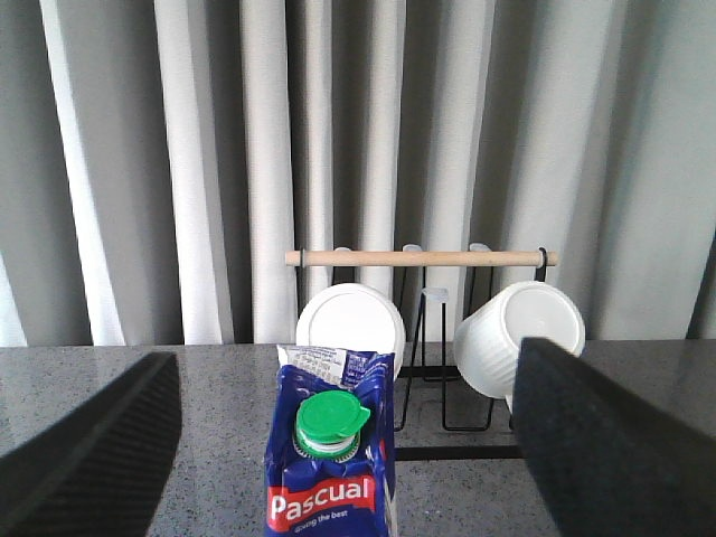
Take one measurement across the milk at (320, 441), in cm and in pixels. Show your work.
Actual size ≈ 6.0 cm
Opposite edges: (267, 441), (393, 441)
Apparent size = 393 − 267 = 126 px
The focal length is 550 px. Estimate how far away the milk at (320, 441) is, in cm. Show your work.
Distance = focal length × actual size / apparent size = 550 × 6.0 / 126 = 26.2 cm
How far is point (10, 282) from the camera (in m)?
0.622
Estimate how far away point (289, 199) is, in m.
0.615
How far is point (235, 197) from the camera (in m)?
0.641
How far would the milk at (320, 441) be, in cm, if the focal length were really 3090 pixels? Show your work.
Distance = focal length × actual size / apparent size = 3090 × 6.0 / 126 = 147.1 cm
